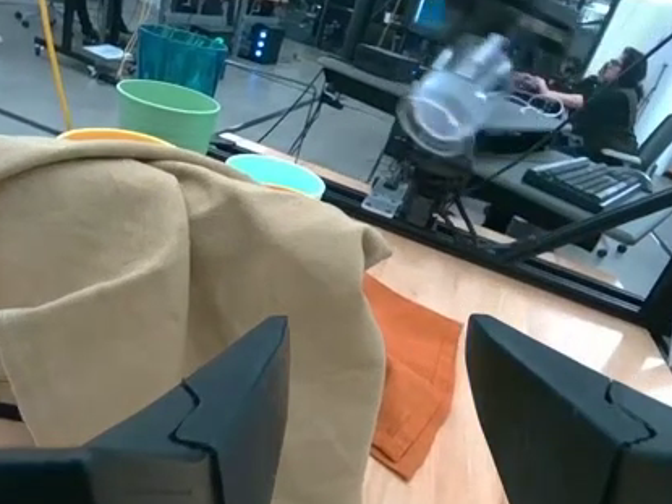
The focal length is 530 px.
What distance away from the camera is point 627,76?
3.10 metres

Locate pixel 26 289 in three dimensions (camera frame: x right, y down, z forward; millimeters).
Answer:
(-140, 17, 234)

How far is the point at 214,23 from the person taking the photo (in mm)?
3970

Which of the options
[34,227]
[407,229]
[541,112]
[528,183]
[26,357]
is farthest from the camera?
[541,112]

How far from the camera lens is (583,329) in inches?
26.40

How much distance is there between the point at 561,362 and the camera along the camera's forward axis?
0.269 ft

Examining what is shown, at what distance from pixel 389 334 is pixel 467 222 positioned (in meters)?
0.34

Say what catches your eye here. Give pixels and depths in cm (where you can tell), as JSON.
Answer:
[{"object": "glass", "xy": [279, 174]}, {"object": "tan cloth", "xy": [102, 279], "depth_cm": 22.8}]

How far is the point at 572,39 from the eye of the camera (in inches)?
18.36

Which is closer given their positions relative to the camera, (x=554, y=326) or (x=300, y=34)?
(x=554, y=326)

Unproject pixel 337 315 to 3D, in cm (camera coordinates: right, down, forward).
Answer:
(0.1, 3.0, 25.1)

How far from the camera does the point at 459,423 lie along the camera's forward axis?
44.2cm

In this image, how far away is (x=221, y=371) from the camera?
78mm

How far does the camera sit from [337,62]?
3.905ft

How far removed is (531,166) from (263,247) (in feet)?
3.28

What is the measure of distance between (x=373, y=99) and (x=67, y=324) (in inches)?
40.46

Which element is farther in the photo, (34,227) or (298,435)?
(298,435)

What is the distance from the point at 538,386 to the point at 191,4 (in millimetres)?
4197
